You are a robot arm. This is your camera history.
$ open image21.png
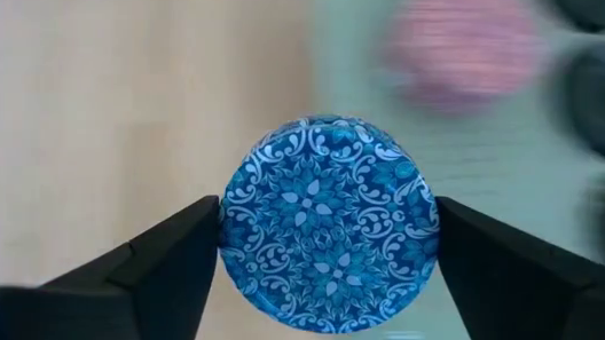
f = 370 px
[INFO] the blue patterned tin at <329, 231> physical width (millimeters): 57
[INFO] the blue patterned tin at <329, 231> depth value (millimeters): 97
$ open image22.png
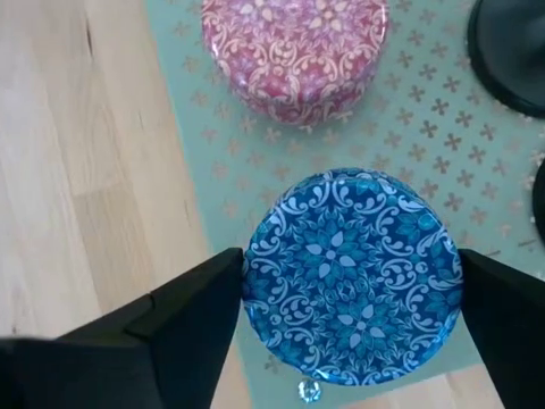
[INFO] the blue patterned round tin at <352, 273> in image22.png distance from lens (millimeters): 97
